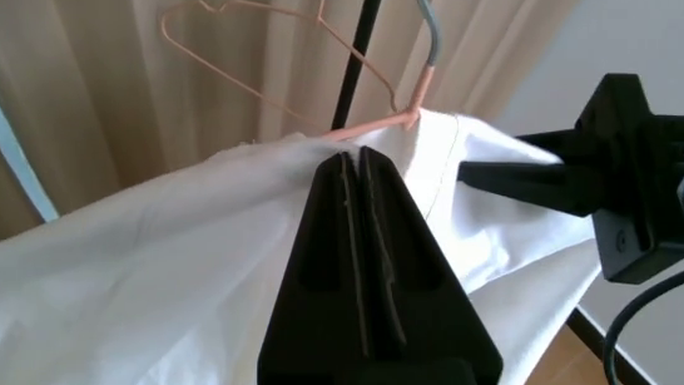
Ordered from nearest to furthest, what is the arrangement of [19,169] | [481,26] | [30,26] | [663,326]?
[30,26] → [19,169] → [481,26] → [663,326]

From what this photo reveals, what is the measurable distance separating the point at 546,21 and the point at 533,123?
368mm

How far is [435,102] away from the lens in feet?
3.955

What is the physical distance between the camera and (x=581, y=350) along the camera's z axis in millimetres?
1525

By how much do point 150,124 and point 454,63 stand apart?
2.552 feet

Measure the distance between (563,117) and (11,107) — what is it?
144.0 cm

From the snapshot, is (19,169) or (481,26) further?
(481,26)

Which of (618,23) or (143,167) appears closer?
(143,167)

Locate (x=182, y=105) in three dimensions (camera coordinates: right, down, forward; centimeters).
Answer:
(-27.8, -15.1, 69.6)

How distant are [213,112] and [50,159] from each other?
273 mm

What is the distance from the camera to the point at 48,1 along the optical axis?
1.499 feet

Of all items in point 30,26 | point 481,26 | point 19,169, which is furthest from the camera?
point 481,26

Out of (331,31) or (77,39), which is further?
(331,31)

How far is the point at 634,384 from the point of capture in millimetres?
1419

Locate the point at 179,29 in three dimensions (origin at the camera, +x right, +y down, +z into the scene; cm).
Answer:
(-23.9, -24.0, 58.4)

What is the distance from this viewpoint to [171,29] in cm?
57.7

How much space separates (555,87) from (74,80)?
4.421ft

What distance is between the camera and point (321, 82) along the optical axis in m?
0.856

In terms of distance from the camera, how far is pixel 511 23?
1093 millimetres

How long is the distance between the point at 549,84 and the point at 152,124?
1235 millimetres

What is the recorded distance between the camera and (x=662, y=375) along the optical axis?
133.1cm

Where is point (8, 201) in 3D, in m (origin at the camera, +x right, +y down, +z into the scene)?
(-0.524, 0.014, 0.614)

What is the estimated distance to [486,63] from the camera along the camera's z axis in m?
1.190
